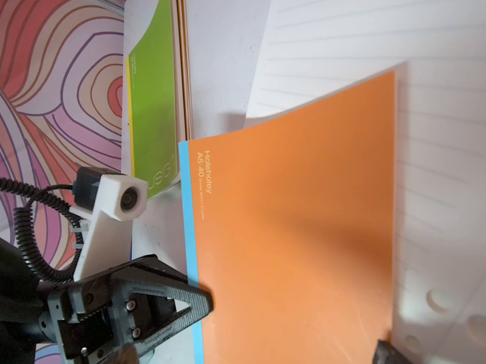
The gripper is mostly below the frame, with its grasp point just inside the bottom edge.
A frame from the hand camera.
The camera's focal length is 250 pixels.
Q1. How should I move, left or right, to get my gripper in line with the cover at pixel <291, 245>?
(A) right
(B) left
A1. (A) right

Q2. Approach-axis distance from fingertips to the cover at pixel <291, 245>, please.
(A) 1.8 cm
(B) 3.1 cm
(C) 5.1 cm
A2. (C) 5.1 cm

